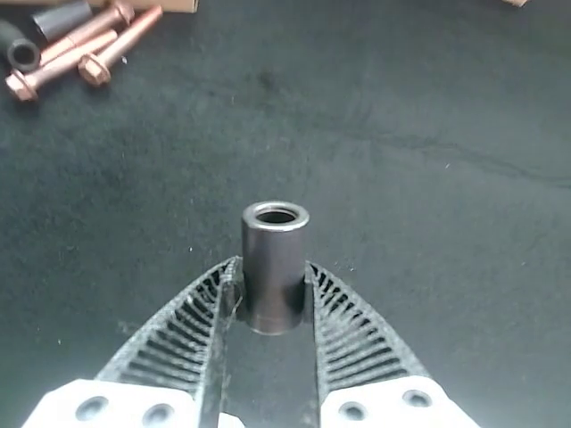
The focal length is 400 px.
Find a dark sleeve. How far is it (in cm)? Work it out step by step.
Position in the image: (275, 254)
Endpoints: (275, 201), (275, 334)
Size in pixels = 334 − 201 = 133 px
True size ≈ 4.3 cm
Distance from the camera = focal length × true size / size in pixels = 400 × 4.3 / 133 = 12.9 cm
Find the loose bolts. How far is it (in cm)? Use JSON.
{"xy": [85, 40], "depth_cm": 26.7}
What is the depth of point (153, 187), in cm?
25.9
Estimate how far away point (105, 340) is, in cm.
22.7
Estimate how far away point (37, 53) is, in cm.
25.0
